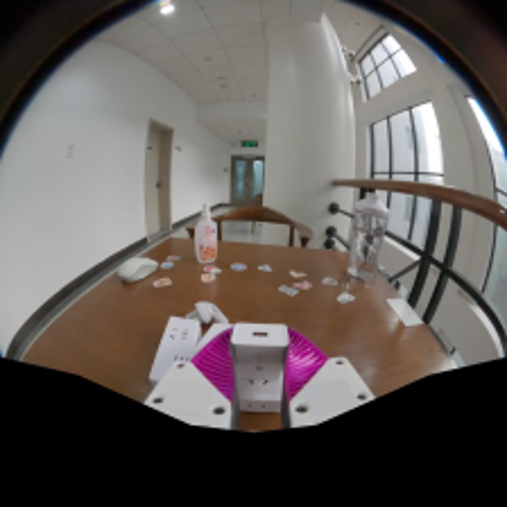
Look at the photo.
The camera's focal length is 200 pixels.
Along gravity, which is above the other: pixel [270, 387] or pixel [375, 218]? Pixel [375, 218]
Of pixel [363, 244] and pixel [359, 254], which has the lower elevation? Pixel [359, 254]
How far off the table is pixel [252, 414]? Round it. ~0.00 meters
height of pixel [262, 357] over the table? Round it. ~0.08 meters
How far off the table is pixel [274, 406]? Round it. ~0.02 meters
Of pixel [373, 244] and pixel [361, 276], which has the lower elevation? Pixel [361, 276]
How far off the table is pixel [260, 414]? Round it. ~0.00 meters
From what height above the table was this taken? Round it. ~0.20 meters
